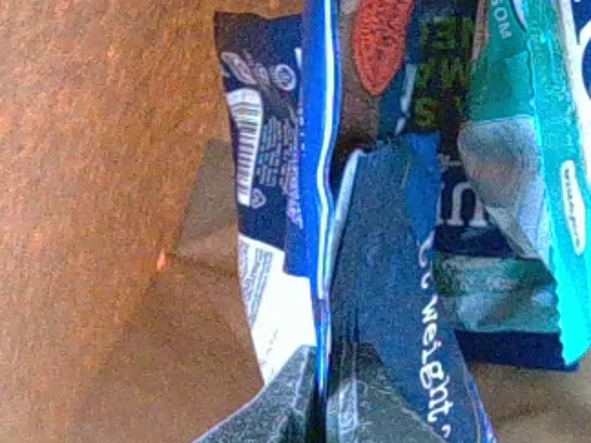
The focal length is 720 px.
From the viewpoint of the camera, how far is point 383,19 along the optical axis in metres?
0.138

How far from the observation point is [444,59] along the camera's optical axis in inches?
11.07

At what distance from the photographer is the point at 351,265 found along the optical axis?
128 mm

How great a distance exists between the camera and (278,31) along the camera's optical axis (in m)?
0.196

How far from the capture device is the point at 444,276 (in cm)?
28.2

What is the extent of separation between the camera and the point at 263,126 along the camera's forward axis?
202 millimetres

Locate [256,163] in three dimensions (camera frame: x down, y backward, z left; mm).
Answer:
(-16, -202, 10)

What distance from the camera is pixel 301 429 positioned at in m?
0.104

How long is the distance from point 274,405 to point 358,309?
0.032 meters

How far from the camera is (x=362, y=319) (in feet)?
0.433

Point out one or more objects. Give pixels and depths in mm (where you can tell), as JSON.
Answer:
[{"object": "blue packet", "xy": [316, 143], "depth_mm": 119}, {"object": "teal packet", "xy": [573, 106]}]

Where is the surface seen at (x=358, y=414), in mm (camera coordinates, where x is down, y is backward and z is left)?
(27, -99, -9)

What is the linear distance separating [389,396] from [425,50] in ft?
0.674
